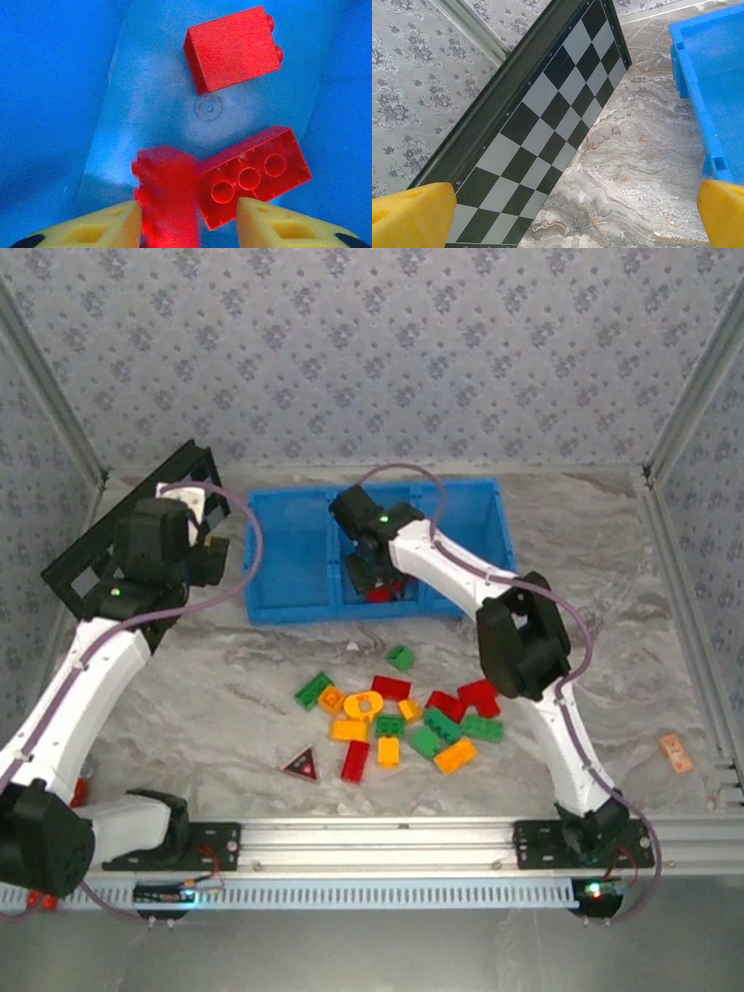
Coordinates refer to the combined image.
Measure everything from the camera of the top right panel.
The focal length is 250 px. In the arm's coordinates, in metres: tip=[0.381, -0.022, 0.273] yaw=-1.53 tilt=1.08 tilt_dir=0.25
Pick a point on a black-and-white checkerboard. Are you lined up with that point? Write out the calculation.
Black-and-white checkerboard: pixel (549, 109)
Going straight down, the gripper lands at: (653, 243)
Offset right in the image ≈ -0.085 m
Offset up in the image ≈ 0.139 m
Image right, in the arm's axes = (cos(yaw), sin(yaw)) = (cos(-1.53), sin(-1.53)) = (0.041, -0.999)
Image up, in the arm's axes = (-sin(yaw), cos(yaw)) = (0.999, 0.041)
Move = offset right × image right + offset up × image up = -0.085 × (0.041, -0.999) + 0.139 × (0.999, 0.041) = (0.135, 0.091) m
Target = tip + move = (0.381, -0.022) + (0.135, 0.091) = (0.516, 0.069) m
Distance to move = √(0.135² + 0.091²) = 0.163 m
Lined up (within 0.02 m)? 0.163 ≥ 0.02, so no
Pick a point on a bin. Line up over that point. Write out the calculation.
Bin: pixel (731, 78)
Going straight down, the gripper lands at: (653, 243)
Offset right in the image ≈ 0.143 m
Offset up in the image ≈ 0.198 m
Image right, in the arm's axes = (cos(yaw), sin(yaw)) = (cos(-1.53), sin(-1.53)) = (0.041, -0.999)
Image up, in the arm's axes = (-sin(yaw), cos(yaw)) = (0.999, 0.041)
Move = offset right × image right + offset up × image up = 0.143 × (0.041, -0.999) + 0.198 × (0.999, 0.041) = (0.204, -0.135) m
Target = tip + move = (0.381, -0.022) + (0.204, -0.135) = (0.585, -0.157) m
Distance to move = √(0.204² + (-0.135)²) = 0.245 m
Lined up before moving (within 0.02 m)? 0.245 ≥ 0.02, so no
